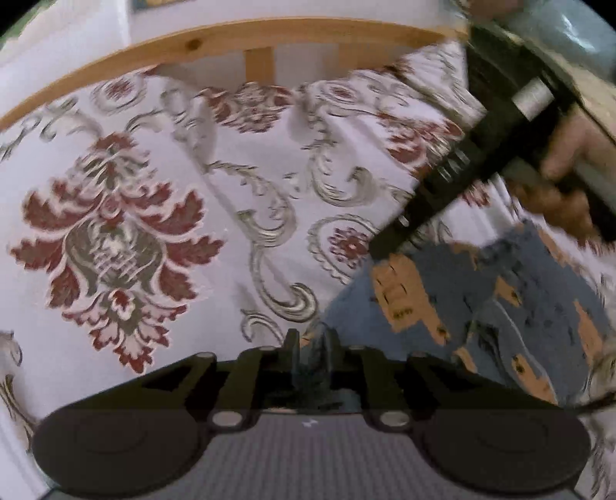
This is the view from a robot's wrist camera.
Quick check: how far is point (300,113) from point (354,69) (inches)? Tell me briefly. Just about 9.6 inches.
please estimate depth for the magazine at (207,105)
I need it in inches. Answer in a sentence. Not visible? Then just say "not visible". not visible
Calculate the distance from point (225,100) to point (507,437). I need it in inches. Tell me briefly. approx 15.8 inches
